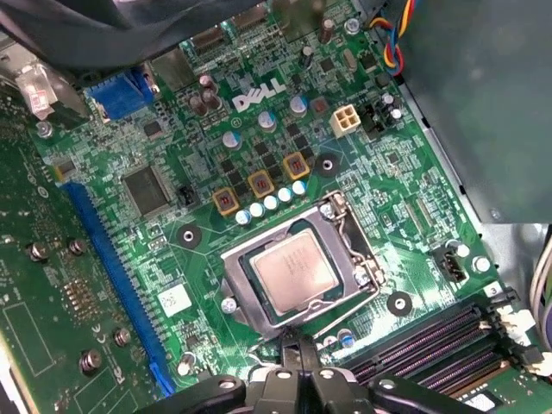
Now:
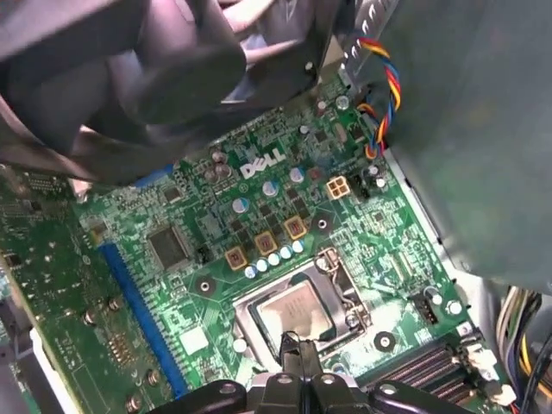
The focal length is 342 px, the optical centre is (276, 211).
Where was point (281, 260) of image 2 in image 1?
[279, 203]
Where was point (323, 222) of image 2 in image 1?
[329, 163]
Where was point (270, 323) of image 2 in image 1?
[265, 280]
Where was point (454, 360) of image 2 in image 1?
[482, 324]
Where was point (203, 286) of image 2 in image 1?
[186, 236]
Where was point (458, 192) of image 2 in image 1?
[493, 112]
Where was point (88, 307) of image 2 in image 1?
[37, 240]
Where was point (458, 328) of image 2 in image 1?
[485, 288]
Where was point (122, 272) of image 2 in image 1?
[91, 218]
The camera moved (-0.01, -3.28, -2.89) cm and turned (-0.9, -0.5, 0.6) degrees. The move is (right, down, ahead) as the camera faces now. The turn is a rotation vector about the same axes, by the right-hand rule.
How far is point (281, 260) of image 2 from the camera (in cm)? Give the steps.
Match in image 1: (279, 203)
Lens distortion: small
Corrected for the turn = (279, 203) rotated by (0.9, 0.5, -0.6) degrees = (282, 198)
Shift in y = 198 - 260 = -62 px
Pixels from centre = 198 - 211 = -13 px
Depth = (focal length * move down - pixels from centre * move ahead) / shift = (342 * (-3.28) - (-13) * (-2.89)) / (-62) = (-1121.76 - 37.57) / (-62) = -1159.33 / (-62) = 18.7 cm
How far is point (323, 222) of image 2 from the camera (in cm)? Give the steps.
Match in image 1: (329, 163)
Lens distortion: small
Corrected for the turn = (329, 163) rotated by (0.9, 0.5, -0.6) degrees = (332, 157)
Shift in y = 157 - 222 = -65 px
Pixels from centre = 157 - 211 = -54 px
Depth = (focal length * move down - pixels from centre * move ahead) / shift = (342 * (-3.28) - (-54) * (-2.89)) / (-65) = (-1121.76 - 156.06) / (-65) = -1277.82 / (-65) = 19.7 cm
